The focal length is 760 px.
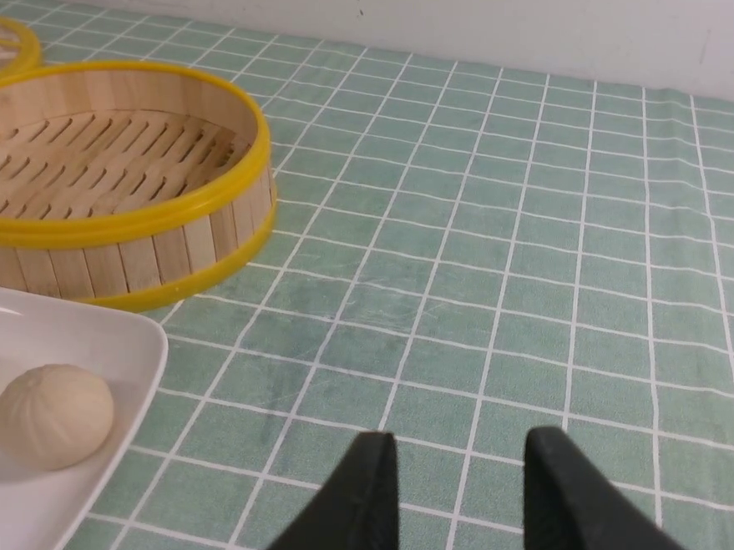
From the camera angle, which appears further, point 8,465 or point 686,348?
point 686,348

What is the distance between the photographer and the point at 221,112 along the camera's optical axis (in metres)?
0.585

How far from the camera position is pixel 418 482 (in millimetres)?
376

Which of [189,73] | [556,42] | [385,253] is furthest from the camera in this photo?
[556,42]

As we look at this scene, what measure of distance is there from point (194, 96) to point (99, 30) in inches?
11.36

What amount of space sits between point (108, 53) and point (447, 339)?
1.675ft

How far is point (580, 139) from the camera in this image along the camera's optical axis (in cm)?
66.6

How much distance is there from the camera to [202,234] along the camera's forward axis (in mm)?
467

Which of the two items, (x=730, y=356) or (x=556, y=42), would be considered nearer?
(x=730, y=356)

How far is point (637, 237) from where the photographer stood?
0.548 meters

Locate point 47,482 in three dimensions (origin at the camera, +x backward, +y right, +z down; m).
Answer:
(-0.370, -0.150, 0.098)

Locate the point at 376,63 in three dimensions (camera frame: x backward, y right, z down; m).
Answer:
(-0.783, 0.010, -0.217)

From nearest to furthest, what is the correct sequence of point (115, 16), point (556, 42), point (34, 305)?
point (34, 305), point (556, 42), point (115, 16)

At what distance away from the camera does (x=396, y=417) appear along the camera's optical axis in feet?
1.341

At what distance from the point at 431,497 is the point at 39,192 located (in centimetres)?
33.6

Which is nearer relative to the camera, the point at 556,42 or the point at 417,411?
the point at 417,411

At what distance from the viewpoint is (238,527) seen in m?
0.356

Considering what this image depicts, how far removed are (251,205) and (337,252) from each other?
2.71 inches

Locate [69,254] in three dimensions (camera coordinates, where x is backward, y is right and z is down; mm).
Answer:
(-440, -165, -11)

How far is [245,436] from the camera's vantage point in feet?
1.309

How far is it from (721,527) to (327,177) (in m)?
0.379

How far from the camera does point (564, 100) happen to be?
2.390ft

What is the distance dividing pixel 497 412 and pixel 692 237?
242 mm
